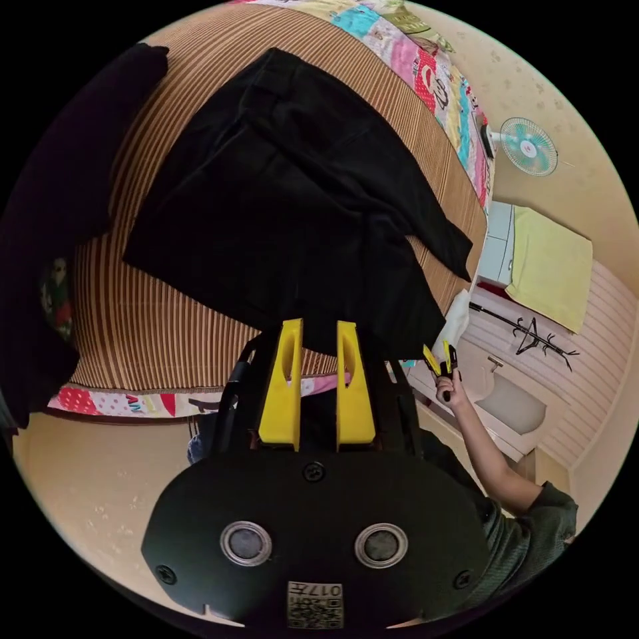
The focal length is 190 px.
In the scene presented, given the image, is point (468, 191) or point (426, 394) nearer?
point (468, 191)

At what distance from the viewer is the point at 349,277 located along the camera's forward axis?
1.052 ft

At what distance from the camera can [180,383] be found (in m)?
0.237

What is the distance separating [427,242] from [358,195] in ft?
0.937

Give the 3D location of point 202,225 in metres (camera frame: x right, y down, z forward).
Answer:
(-0.135, -0.114, 0.173)

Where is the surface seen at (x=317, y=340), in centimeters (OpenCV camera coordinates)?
(-0.7, 2.8, 35.3)

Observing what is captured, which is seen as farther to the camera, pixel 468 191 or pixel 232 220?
pixel 468 191

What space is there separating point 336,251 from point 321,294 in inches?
2.89

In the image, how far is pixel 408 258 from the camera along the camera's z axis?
371 millimetres

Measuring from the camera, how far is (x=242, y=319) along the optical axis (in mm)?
254

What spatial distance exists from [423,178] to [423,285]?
0.295 meters

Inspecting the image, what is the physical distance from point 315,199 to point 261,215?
2.91 inches

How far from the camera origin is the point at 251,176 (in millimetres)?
168

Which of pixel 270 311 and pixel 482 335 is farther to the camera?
pixel 482 335

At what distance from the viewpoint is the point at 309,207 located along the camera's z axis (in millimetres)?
219

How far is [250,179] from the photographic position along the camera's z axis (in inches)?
6.68

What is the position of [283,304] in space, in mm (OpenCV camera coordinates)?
(-55, -31, 274)

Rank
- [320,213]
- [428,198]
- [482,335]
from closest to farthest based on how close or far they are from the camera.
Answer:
1. [320,213]
2. [428,198]
3. [482,335]

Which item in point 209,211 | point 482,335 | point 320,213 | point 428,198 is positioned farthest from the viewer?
point 482,335

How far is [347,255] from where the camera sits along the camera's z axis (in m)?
0.296

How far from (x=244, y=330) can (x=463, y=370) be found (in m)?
2.102

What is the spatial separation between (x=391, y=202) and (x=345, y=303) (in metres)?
0.207

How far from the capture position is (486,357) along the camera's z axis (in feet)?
4.647
